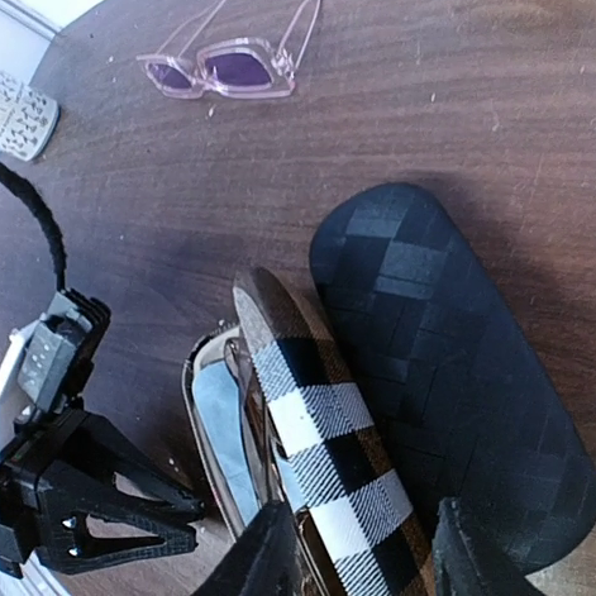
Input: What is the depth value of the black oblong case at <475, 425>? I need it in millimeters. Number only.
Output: 128
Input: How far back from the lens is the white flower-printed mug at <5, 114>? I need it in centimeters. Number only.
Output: 34.8
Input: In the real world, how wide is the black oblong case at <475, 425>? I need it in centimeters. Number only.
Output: 5.7
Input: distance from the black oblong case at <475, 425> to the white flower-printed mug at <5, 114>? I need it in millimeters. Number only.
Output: 549
